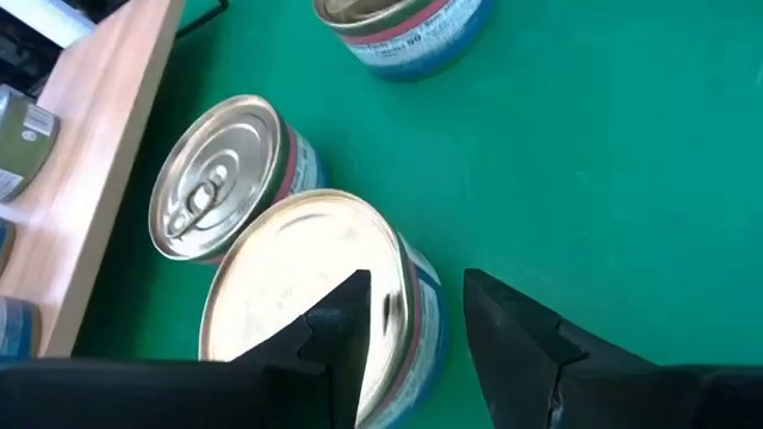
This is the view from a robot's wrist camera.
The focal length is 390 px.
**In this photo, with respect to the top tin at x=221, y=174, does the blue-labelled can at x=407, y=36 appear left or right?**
right

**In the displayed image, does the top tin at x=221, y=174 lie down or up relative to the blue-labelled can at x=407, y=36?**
down

